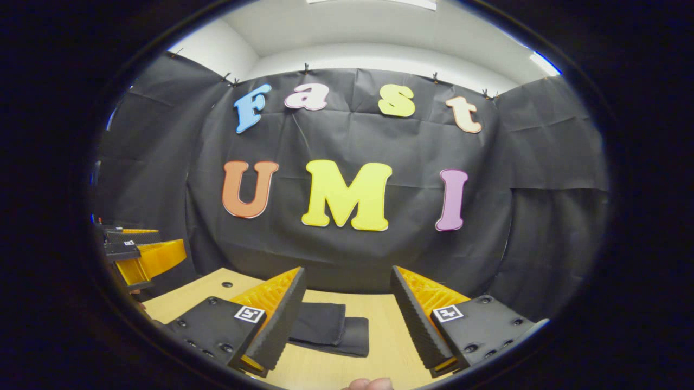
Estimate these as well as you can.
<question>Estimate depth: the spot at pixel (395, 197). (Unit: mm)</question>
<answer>696</answer>
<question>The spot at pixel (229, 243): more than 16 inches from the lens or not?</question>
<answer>yes</answer>
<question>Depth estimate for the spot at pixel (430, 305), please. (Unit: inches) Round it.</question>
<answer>3</answer>
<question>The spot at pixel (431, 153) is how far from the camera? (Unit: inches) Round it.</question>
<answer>29</answer>
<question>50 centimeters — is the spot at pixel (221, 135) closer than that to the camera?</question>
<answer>no</answer>
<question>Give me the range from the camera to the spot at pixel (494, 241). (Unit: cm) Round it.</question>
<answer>66</answer>
